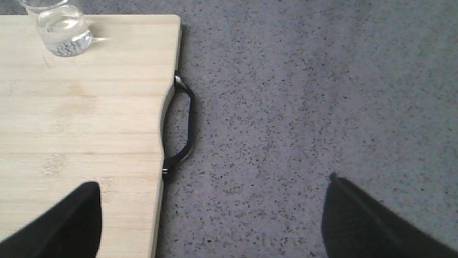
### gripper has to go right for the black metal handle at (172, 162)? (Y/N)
N

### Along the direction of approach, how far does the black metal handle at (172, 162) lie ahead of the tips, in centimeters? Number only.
16.3

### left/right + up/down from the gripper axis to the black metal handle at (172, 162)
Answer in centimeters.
left by 3.5; down by 7.6

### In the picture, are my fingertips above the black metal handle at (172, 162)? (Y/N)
N

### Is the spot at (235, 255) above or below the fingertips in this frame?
below

